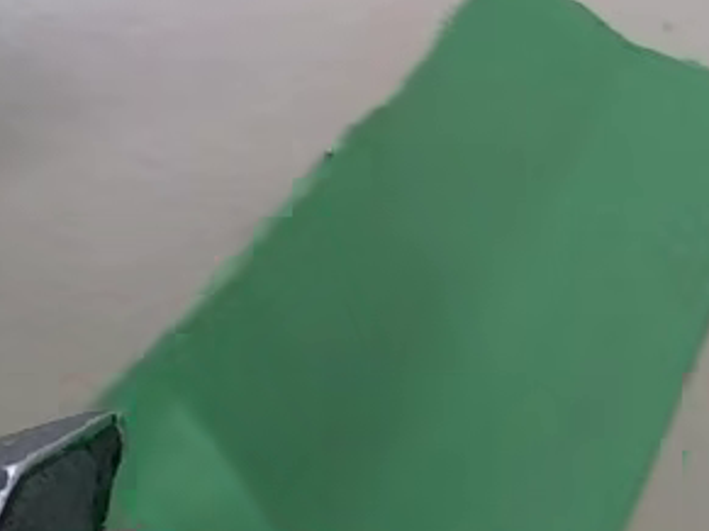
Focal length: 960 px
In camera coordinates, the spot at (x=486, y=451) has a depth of 13.6 centimeters.
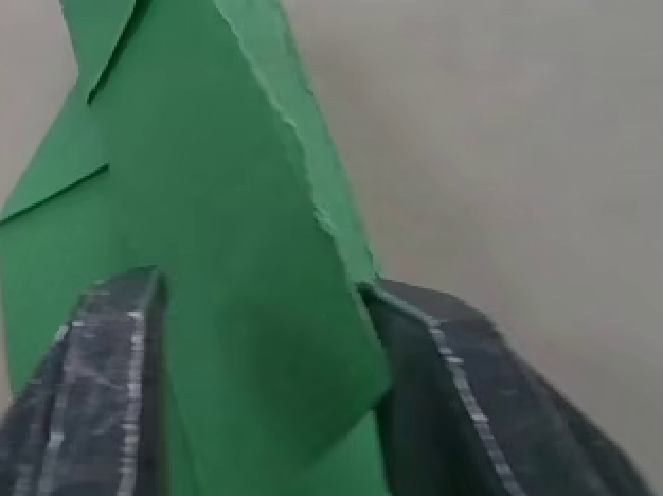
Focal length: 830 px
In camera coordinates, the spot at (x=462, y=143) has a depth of 13.8 centimeters.
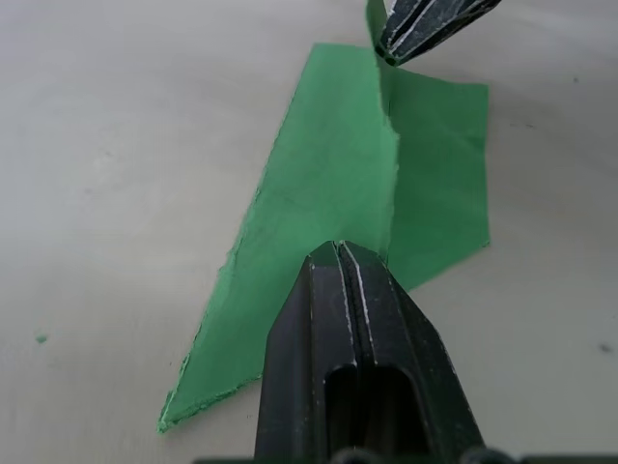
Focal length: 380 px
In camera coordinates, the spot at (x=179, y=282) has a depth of 10.7 centimeters.
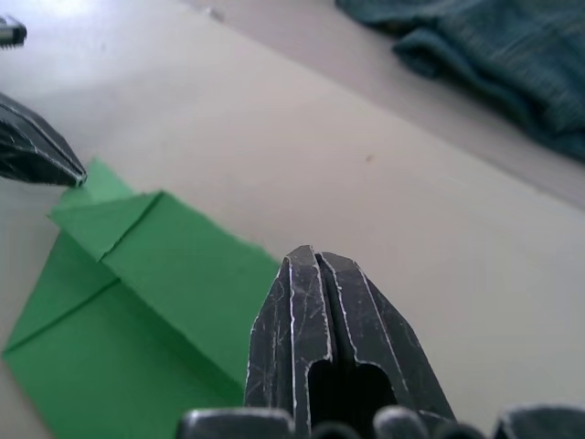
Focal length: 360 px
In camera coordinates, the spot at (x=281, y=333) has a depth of 6.2 centimeters.
